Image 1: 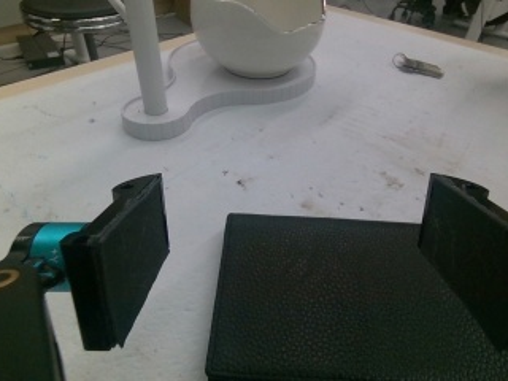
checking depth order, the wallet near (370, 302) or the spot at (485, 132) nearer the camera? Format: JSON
{"estimate": "wallet near (370, 302)"}

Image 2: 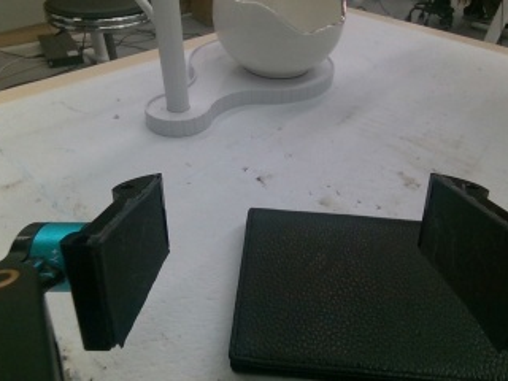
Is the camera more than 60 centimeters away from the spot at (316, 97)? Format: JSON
{"estimate": false}

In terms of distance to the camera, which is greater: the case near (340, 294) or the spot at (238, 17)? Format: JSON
{"estimate": "spot at (238, 17)"}

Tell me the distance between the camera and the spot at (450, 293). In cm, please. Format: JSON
{"estimate_cm": 17.3}

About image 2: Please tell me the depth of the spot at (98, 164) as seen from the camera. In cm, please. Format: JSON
{"estimate_cm": 26.8}

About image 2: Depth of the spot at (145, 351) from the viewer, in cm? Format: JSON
{"estimate_cm": 16.3}

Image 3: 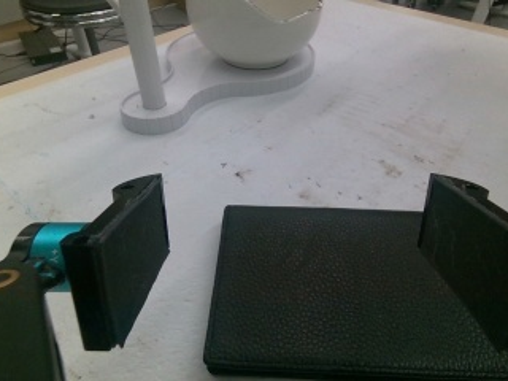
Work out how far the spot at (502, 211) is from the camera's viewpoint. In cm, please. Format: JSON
{"estimate_cm": 7.8}

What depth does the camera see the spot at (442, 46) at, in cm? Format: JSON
{"estimate_cm": 45.7}

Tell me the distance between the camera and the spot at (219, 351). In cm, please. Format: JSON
{"estimate_cm": 14.7}

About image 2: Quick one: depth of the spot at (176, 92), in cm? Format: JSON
{"estimate_cm": 29.6}

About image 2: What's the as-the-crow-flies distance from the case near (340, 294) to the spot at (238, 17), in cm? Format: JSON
{"estimate_cm": 25.9}

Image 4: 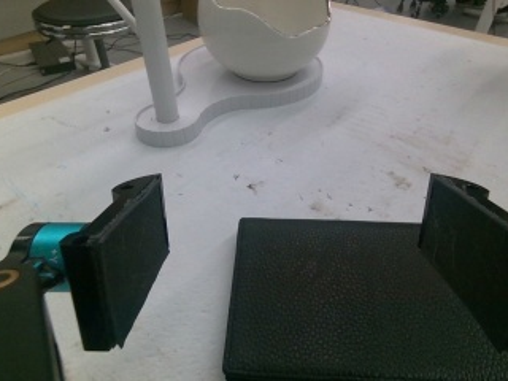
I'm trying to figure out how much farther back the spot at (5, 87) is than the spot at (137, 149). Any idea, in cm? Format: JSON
{"estimate_cm": 148.6}

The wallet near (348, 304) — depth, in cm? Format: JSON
{"estimate_cm": 17.2}

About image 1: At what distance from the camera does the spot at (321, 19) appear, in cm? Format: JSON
{"estimate_cm": 32.6}

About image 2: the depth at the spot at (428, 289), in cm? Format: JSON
{"estimate_cm": 17.4}

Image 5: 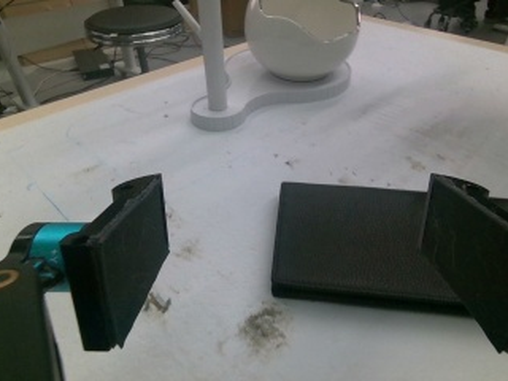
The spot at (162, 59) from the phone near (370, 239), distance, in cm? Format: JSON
{"estimate_cm": 222.3}

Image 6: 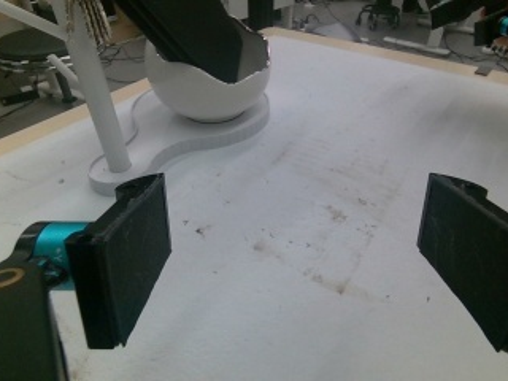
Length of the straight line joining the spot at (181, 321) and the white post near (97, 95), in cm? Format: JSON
{"estimate_cm": 18.8}

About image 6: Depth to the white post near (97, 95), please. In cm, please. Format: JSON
{"estimate_cm": 28.1}

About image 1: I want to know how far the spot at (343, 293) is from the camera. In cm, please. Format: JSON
{"estimate_cm": 17.0}

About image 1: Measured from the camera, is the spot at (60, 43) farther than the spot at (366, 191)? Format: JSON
{"estimate": true}

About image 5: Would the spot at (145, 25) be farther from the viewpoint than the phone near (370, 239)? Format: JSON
{"estimate": true}

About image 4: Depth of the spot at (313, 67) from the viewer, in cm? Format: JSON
{"estimate_cm": 40.1}

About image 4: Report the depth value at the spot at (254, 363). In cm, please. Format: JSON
{"estimate_cm": 15.1}

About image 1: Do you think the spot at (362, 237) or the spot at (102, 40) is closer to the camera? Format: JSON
{"estimate": "spot at (362, 237)"}

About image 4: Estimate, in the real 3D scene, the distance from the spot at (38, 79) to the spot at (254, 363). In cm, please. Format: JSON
{"estimate_cm": 216.4}

